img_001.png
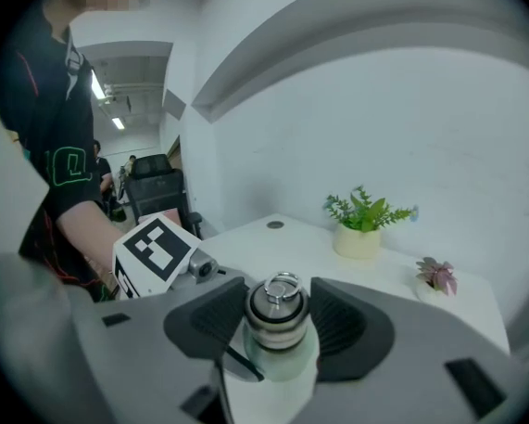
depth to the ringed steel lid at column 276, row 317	0.094 m
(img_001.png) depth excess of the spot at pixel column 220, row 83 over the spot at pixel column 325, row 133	0.227 m
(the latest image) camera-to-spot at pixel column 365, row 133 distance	0.297 m
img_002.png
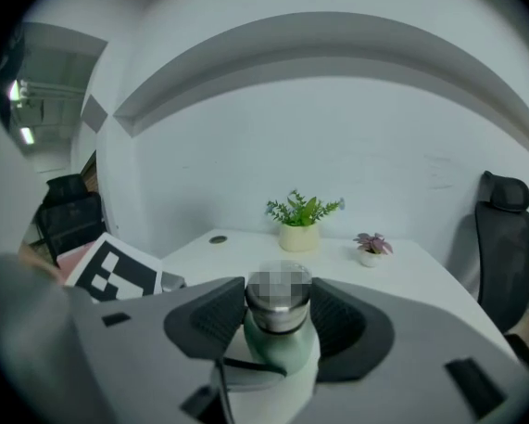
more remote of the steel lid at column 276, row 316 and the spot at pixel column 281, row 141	The spot at pixel column 281, row 141
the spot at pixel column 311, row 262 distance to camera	0.347 m
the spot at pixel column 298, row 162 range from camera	0.446 m
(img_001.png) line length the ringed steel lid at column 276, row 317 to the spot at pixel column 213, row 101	1.197 m
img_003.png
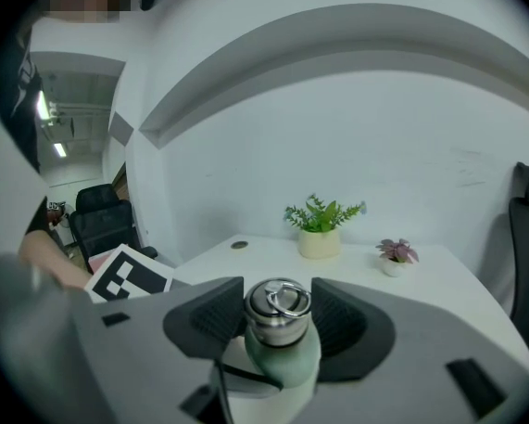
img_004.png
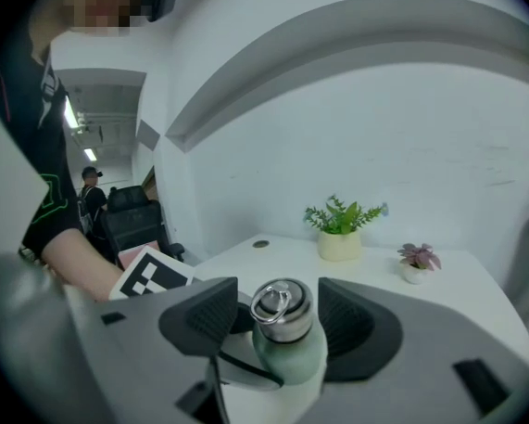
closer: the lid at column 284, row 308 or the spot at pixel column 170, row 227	The lid at column 284, row 308
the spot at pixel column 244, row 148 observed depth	0.614 m
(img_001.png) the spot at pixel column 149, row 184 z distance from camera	0.997 m
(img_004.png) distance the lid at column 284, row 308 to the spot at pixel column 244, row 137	0.661 m
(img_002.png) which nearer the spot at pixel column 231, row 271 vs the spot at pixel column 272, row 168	The spot at pixel column 231, row 271
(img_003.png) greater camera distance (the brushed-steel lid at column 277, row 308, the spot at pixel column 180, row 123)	The spot at pixel column 180, row 123
